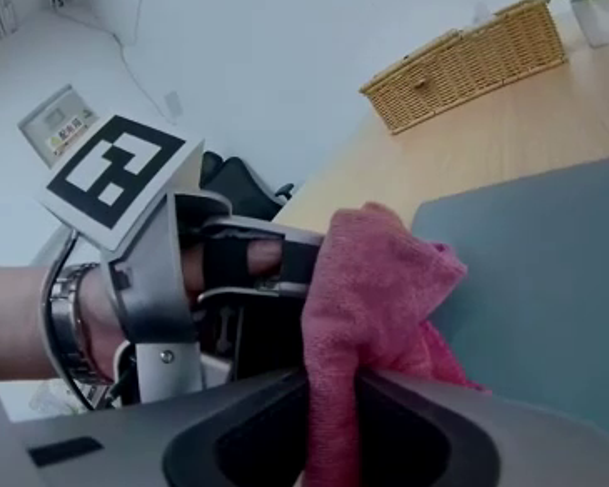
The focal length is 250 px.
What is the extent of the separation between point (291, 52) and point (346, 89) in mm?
308

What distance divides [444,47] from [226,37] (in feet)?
4.201

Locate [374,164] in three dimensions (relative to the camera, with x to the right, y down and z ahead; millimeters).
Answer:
(109, -126, 374)

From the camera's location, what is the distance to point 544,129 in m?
0.152

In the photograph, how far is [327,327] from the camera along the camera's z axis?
99mm

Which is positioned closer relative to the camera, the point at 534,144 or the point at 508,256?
the point at 508,256

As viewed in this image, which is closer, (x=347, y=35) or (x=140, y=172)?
(x=140, y=172)

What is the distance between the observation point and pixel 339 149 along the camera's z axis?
0.636 meters

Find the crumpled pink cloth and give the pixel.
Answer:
[366,309]

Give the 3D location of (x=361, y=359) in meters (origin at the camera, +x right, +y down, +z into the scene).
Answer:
(0.024, 0.050, 0.100)

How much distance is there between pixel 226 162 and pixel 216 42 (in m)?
0.867

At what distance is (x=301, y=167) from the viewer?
1553 mm

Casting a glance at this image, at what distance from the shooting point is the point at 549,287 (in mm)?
80

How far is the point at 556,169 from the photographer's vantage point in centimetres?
12.1

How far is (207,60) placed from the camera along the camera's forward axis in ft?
4.120

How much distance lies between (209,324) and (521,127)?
30.3 cm

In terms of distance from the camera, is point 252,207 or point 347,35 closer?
point 347,35

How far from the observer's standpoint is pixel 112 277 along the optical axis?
82 millimetres
